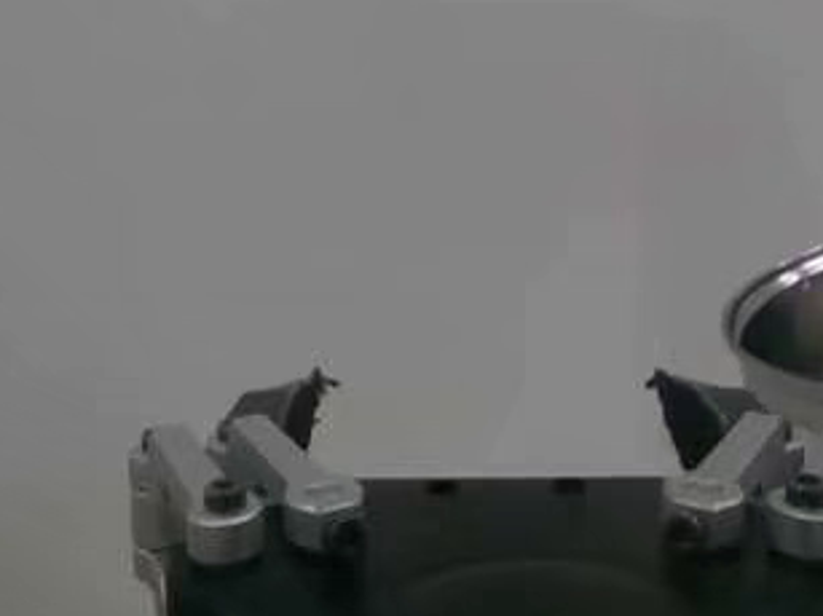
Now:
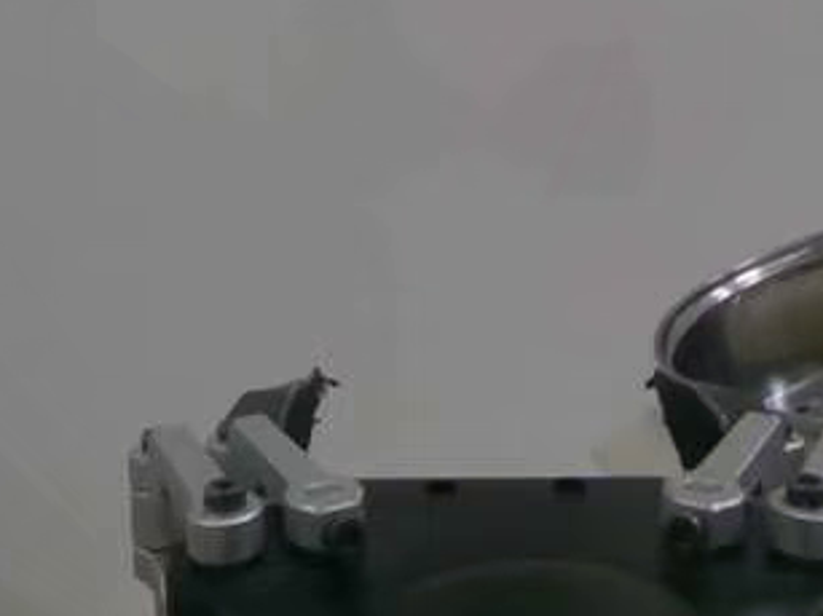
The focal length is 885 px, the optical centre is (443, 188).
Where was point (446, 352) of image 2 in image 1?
[492, 336]
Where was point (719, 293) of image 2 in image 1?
[787, 278]
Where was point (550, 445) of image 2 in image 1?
[595, 434]
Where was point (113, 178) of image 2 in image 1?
[164, 151]
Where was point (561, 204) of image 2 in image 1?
[614, 189]
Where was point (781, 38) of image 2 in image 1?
out of view
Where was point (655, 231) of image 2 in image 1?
[709, 219]
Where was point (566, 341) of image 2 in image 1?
[615, 328]
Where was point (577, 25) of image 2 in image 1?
[636, 7]
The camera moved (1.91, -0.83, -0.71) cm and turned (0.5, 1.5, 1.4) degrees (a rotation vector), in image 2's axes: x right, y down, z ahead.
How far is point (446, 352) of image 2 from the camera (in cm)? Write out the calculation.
Same point in image 1: (492, 336)
Lens distortion: small
Corrected for the turn = (492, 336) rotated by (-0.5, -1.5, -1.4) degrees = (473, 343)
Disparity in x = 473 - 446 = 27 px
Pixels from centre = 473 - 443 = 30 px
Depth = (focal length * move right - pixels from centre * move ahead) / disparity = (885 * 1.91 - 30 * (-0.71)) / 27 = (1690.35 - (-21.3)) / 27 = 1711.65 / 27 = 63.4 cm
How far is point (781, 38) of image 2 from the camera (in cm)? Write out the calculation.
Same point in image 1: out of view, so can't triangulate
Depth ~ 62.4 cm
